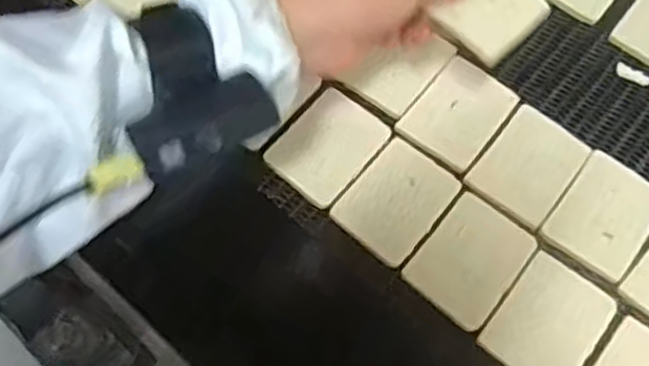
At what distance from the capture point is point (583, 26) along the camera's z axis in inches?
22.75

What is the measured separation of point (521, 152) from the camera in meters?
0.53

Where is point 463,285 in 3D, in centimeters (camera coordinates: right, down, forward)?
(8.8, 6.5, 48.4)

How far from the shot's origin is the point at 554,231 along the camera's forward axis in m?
0.50

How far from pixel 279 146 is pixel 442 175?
114mm

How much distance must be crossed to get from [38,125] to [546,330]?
328 millimetres

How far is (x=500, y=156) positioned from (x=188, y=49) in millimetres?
250

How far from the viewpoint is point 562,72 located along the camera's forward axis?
56.2cm

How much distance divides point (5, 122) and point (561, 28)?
42.2cm

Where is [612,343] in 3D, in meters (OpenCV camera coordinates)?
(0.177, 0.098, 0.476)

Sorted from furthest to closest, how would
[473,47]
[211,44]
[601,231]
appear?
1. [601,231]
2. [473,47]
3. [211,44]

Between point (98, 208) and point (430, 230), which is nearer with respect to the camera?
point (98, 208)

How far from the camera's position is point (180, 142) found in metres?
0.35

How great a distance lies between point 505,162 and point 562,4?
0.498 ft

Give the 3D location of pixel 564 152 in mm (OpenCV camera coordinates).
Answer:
(168, -22, 528)

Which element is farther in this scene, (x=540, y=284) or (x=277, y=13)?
(x=540, y=284)

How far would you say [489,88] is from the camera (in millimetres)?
543

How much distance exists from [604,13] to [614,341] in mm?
258

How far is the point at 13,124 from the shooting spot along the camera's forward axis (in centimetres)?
33.0

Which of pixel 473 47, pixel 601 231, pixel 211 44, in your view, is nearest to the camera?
pixel 211 44

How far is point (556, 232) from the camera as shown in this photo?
0.50m

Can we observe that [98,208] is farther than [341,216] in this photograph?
No

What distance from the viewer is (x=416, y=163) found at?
51.5 centimetres
